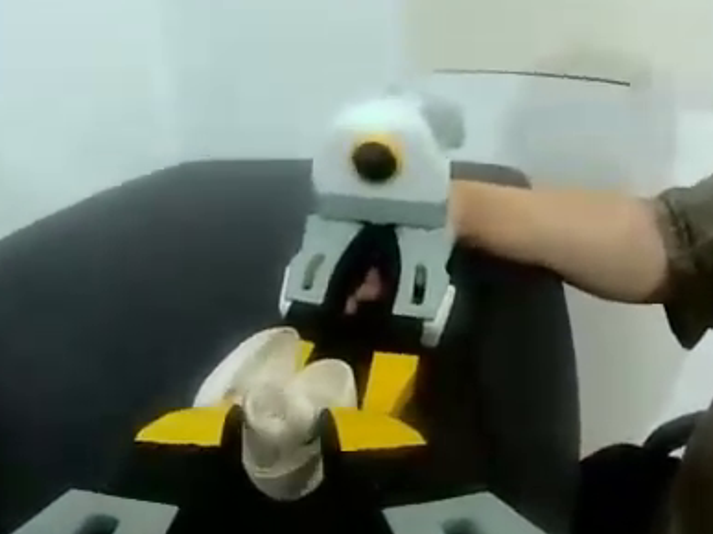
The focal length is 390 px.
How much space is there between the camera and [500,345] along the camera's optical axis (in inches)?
8.50

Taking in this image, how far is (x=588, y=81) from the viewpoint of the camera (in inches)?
19.37

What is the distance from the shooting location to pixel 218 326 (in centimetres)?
24.0

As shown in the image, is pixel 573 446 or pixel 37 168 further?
pixel 37 168

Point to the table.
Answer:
(48,308)

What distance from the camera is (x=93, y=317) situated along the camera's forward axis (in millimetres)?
244

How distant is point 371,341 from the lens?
224 millimetres

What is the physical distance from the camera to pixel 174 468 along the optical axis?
7.1 cm

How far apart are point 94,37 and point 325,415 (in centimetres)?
74.1

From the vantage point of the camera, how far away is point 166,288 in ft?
0.936

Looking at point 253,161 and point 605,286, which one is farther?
point 253,161

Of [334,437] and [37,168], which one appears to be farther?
[37,168]

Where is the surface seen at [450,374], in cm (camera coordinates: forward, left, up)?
(19.8, -5.1, -5.7)

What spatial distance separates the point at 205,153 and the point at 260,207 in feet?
1.344

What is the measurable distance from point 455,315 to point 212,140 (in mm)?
684

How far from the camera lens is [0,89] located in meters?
0.354

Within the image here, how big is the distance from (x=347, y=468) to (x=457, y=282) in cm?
22.1

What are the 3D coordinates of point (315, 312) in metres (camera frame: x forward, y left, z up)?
(0.192, 0.020, -0.022)
